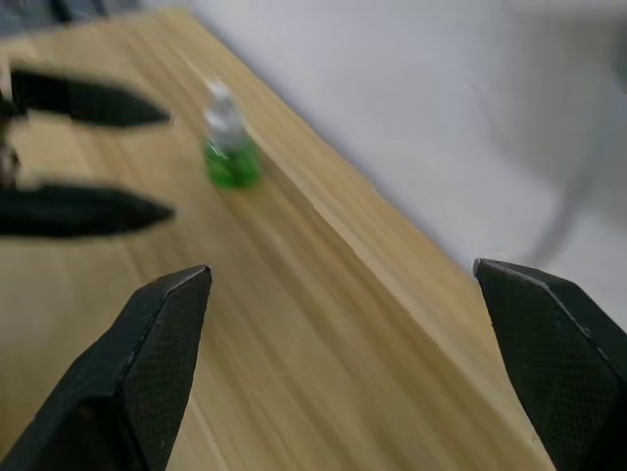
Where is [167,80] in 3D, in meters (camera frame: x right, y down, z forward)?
(-0.162, -0.174, 0.416)

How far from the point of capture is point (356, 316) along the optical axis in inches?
9.80

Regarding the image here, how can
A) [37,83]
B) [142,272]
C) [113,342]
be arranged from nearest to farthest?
[113,342]
[37,83]
[142,272]

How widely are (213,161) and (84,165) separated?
0.379ft

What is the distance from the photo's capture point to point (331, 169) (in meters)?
0.33

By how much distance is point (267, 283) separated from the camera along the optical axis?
262 mm

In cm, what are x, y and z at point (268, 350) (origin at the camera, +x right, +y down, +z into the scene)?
(-2.8, 6.8, 23.4)

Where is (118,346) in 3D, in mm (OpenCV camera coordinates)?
(-33, 18, 63)

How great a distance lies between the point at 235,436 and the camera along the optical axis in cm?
20.6

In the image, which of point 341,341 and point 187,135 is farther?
point 187,135

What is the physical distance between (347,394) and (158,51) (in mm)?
448

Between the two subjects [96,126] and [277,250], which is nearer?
[96,126]

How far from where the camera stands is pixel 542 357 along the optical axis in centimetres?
7.3

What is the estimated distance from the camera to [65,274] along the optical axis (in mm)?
263

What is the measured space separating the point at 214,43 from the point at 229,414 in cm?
43.3

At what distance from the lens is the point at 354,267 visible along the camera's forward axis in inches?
10.69

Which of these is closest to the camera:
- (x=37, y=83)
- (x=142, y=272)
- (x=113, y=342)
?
(x=113, y=342)

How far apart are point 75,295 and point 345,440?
7.70 inches

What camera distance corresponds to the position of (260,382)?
0.731 ft

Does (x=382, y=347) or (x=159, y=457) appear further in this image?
(x=382, y=347)

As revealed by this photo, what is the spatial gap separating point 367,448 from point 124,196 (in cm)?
17.5

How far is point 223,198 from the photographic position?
1.004 ft
